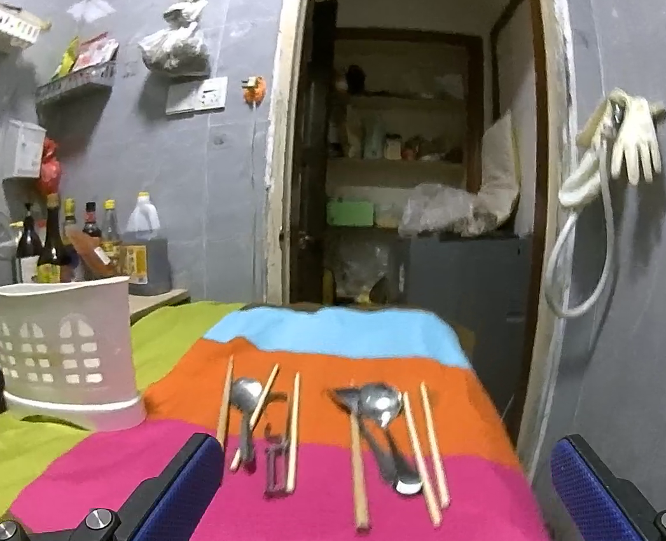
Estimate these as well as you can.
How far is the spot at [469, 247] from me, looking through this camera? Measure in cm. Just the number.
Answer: 125.3
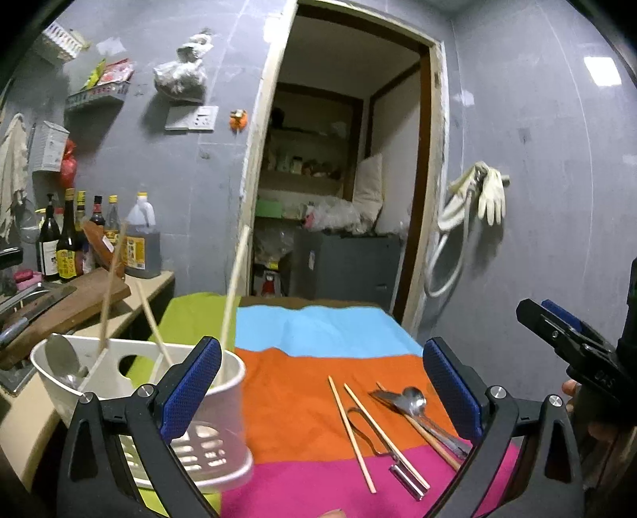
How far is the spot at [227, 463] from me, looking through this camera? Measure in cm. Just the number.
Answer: 14.0
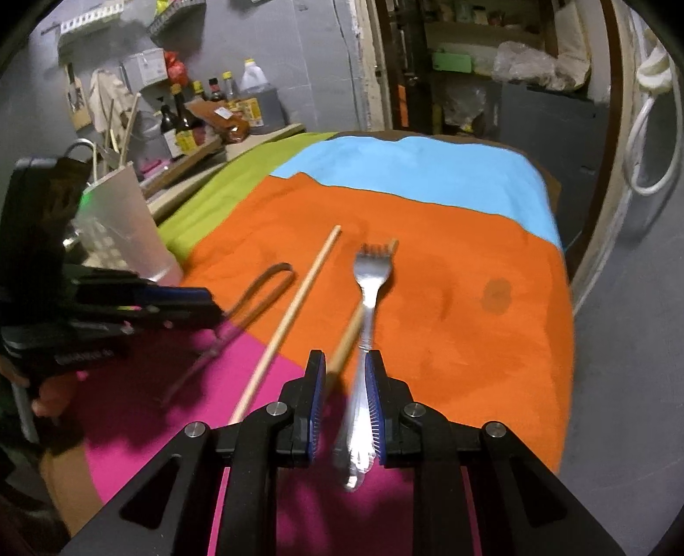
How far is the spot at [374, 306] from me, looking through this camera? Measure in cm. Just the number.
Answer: 16.9
